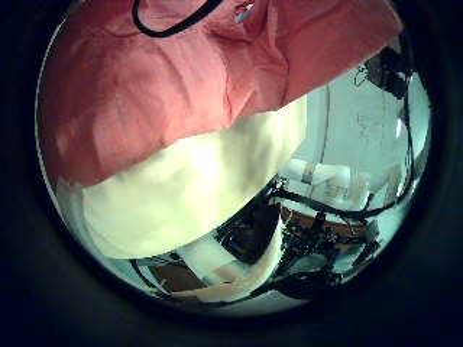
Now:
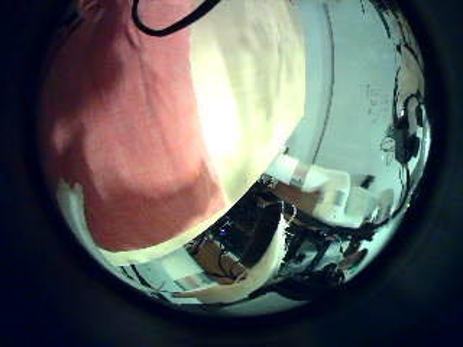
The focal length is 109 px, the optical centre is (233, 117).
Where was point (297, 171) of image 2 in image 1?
[306, 169]
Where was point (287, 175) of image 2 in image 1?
[298, 173]
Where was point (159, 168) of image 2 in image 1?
[252, 119]
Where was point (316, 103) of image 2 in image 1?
[314, 134]
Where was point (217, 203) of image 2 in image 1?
[260, 173]
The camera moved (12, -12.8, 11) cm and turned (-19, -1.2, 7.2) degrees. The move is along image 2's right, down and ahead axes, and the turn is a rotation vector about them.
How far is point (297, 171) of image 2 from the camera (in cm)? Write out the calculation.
Same point in image 1: (306, 169)
Lens distortion: too large to triangulate
Depth ≈ 28.5 cm
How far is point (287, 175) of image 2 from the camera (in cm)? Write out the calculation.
Same point in image 1: (298, 173)
Lens distortion: too large to triangulate
Depth ≈ 29.8 cm
